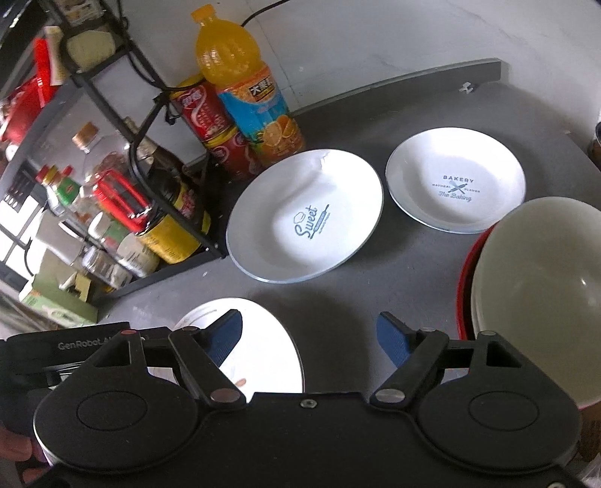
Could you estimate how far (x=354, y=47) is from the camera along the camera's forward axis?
364 millimetres

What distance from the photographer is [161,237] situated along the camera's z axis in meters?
0.340

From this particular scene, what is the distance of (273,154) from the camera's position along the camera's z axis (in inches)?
16.22

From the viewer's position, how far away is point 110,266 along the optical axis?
404mm

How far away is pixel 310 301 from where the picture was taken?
31.1cm

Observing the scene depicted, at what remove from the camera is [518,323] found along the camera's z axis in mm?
184

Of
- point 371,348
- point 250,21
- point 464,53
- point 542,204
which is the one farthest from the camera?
point 464,53

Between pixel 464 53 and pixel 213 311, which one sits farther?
pixel 464 53

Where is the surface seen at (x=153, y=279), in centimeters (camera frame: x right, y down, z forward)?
(-26.3, 5.3, 41.6)

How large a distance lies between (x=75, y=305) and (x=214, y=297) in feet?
1.114

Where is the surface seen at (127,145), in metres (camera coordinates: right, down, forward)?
(-0.234, -0.132, 0.287)

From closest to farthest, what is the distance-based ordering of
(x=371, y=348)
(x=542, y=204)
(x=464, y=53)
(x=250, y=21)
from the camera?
(x=542, y=204) < (x=371, y=348) < (x=250, y=21) < (x=464, y=53)

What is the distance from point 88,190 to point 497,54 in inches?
30.27

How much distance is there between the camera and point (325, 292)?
1.015 feet

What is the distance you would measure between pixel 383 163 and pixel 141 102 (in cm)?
40.2

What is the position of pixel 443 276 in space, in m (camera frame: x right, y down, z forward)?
(0.140, 0.030, 0.268)

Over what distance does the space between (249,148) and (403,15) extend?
1.146 feet

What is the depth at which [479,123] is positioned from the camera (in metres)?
0.359

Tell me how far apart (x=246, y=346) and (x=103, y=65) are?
1.291ft

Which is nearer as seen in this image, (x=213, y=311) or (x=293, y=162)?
(x=213, y=311)

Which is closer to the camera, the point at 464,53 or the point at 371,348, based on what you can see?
the point at 371,348

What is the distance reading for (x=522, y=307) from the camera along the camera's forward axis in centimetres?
18.6

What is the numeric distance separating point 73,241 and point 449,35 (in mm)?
766
